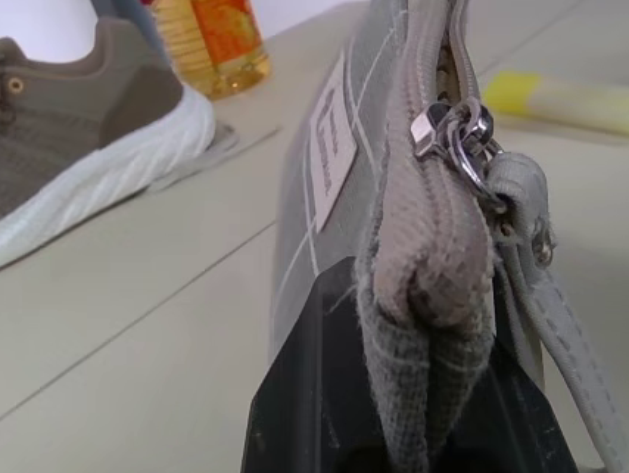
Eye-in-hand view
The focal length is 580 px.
Input: Point (354, 395) — depth, in cm? Leave out the unit.
Output: 6.2
Input: Measure point (123, 130) to point (354, 395), straight line. Measure in cm. Leave out the unit.
Output: 36.8
Input: Tell me which of point (93, 204) and point (364, 245) is more distant from the lens.
Output: point (93, 204)
Input: Which is at less depth: point (156, 127) or point (103, 386)?
Output: point (103, 386)
Input: Say the depth of point (123, 130). Measure in cm. Leave out the unit.
Output: 39.3
Input: Point (517, 271) is how far from the camera, in cm? Leave out the unit.
Output: 7.3
Input: How far is point (517, 271) from point (364, 245), in cm? Leave out the unit.
Output: 2.0
